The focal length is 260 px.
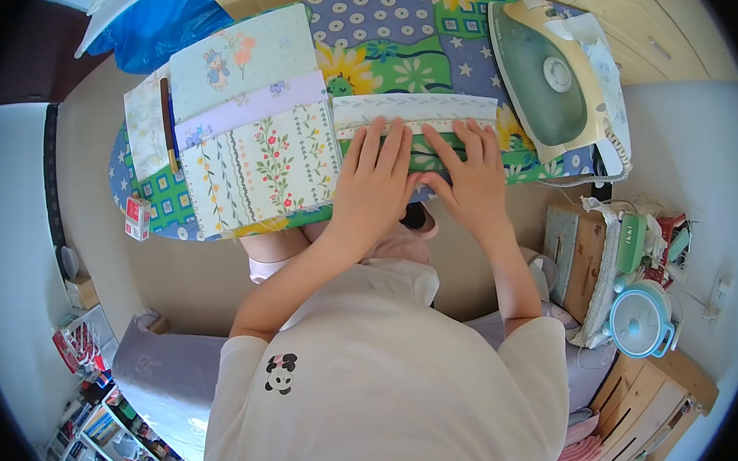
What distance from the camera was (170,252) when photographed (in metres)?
0.790

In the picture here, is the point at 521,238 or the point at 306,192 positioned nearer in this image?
the point at 306,192

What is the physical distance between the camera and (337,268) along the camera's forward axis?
293 mm

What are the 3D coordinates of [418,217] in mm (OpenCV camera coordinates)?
(133, -35, 695)

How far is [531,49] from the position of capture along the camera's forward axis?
21.0 cm

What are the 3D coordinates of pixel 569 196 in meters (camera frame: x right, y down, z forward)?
(0.663, -0.110, 0.674)

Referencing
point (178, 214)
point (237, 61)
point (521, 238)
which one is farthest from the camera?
point (521, 238)

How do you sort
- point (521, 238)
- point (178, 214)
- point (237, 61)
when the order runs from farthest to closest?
1. point (521, 238)
2. point (178, 214)
3. point (237, 61)

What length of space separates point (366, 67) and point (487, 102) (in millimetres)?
154

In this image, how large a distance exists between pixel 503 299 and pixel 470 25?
40.0 centimetres

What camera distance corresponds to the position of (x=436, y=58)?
266mm

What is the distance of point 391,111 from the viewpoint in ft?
0.930

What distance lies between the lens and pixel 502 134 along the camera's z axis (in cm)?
29.4

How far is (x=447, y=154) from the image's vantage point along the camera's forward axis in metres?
0.284

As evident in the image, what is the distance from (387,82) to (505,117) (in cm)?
16.1

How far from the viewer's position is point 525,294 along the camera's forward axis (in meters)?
0.333

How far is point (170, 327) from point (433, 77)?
1372mm

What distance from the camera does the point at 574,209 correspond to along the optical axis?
2.170 ft

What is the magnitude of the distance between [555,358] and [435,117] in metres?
0.322

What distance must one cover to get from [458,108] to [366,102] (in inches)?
4.47

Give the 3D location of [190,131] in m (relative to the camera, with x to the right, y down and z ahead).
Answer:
(-0.230, -0.127, 0.262)

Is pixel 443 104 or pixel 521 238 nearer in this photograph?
pixel 443 104
